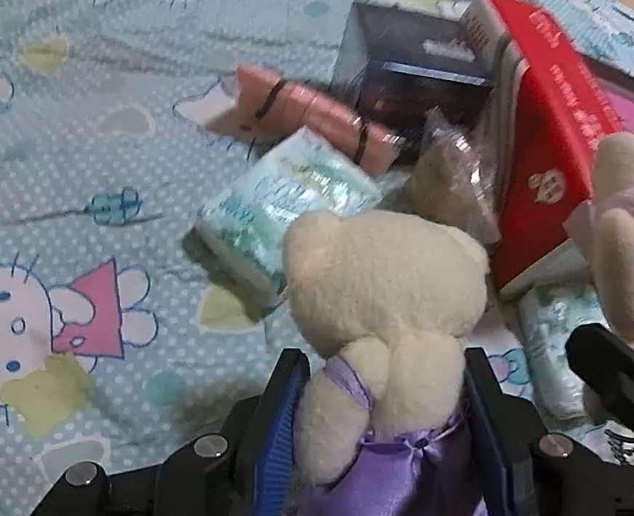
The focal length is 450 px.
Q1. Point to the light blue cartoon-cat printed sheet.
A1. (27, 175)

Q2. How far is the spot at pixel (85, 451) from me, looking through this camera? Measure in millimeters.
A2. 158

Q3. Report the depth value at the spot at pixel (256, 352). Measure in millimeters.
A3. 194

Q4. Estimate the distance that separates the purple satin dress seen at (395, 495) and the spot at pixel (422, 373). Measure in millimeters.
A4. 30

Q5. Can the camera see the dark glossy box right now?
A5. yep

